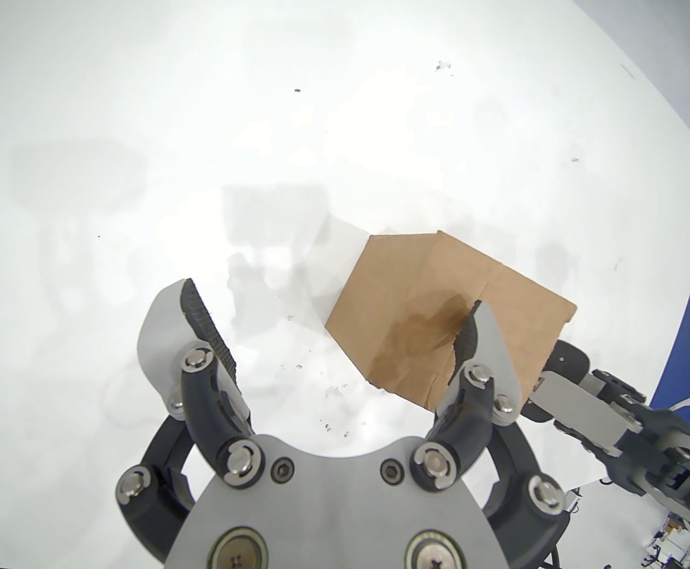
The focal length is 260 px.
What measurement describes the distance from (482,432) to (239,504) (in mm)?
63

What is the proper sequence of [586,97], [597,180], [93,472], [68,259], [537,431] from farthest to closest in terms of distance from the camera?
1. [537,431]
2. [597,180]
3. [586,97]
4. [93,472]
5. [68,259]

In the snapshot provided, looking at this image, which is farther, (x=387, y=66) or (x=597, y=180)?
(x=597, y=180)

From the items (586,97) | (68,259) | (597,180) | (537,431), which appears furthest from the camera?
(537,431)

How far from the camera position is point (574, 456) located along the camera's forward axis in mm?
366

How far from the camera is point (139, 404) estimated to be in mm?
168

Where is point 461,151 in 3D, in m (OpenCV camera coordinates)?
(0.100, -0.112, 0.200)

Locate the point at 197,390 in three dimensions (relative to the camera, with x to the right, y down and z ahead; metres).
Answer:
(-0.038, 0.027, 0.070)

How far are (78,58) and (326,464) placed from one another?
0.219 m

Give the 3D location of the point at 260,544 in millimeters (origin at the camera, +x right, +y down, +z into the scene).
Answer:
(-14, 48, 46)

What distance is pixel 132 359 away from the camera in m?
0.160

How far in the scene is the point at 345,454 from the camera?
231mm

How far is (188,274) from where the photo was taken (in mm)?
159

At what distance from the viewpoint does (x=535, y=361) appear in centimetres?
13.3

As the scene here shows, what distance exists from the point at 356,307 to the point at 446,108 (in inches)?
6.58

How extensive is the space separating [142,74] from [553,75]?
0.324m

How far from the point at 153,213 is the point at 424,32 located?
8.70 inches

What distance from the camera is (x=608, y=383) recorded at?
14.8 centimetres

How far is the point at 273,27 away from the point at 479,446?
8.95 inches

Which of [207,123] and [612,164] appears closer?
[207,123]

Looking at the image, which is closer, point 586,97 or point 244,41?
point 244,41

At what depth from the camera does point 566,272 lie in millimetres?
268

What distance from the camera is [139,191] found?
141 mm
